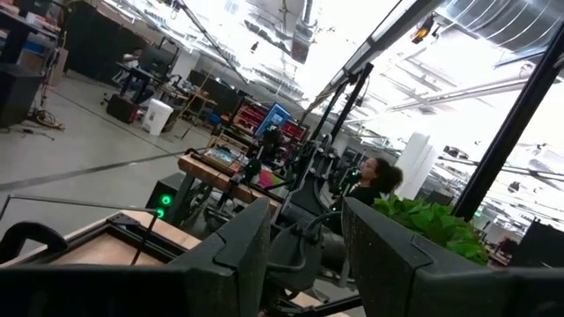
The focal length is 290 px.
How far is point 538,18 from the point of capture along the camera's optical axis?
187.4 centimetres

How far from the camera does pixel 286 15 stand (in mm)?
4528

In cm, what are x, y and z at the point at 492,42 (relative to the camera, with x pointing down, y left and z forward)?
(-92.8, -163.6, 221.9)

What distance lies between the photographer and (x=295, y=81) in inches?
200.71

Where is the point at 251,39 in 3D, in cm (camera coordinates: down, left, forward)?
(-215.3, 57.5, 504.0)

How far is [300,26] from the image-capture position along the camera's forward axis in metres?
4.214

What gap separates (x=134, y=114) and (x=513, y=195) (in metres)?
6.137

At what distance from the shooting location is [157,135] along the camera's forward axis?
198.38 inches

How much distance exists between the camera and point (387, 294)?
7.1cm

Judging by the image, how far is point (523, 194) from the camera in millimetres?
4166

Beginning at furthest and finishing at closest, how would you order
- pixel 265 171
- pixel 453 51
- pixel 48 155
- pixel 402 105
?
pixel 402 105 > pixel 453 51 > pixel 48 155 > pixel 265 171

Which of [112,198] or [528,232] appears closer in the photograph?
[112,198]

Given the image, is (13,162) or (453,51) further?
(453,51)

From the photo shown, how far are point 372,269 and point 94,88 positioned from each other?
6.574m

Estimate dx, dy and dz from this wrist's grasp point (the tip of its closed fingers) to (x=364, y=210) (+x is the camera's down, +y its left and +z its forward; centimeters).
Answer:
(-0.3, -1.5, -1.9)

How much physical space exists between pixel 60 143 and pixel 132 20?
9.836ft

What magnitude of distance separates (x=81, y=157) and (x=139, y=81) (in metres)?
2.435

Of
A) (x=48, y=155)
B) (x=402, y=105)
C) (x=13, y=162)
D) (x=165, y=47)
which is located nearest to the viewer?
(x=13, y=162)

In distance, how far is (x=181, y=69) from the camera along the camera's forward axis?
17.233 feet

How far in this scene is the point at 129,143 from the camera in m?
4.198

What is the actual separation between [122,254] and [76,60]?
5.678 metres

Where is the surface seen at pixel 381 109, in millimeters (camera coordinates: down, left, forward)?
(-869, -1652, 4850)

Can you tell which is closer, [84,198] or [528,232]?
[84,198]

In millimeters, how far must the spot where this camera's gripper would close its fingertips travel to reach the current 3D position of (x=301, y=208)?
331

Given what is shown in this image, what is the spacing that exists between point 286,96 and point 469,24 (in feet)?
11.019

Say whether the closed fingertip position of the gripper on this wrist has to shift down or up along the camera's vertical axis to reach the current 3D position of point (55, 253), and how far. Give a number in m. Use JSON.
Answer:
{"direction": "down", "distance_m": 0.151}

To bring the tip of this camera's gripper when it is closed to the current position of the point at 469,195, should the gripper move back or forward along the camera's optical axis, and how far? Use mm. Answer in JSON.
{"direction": "forward", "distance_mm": 548}
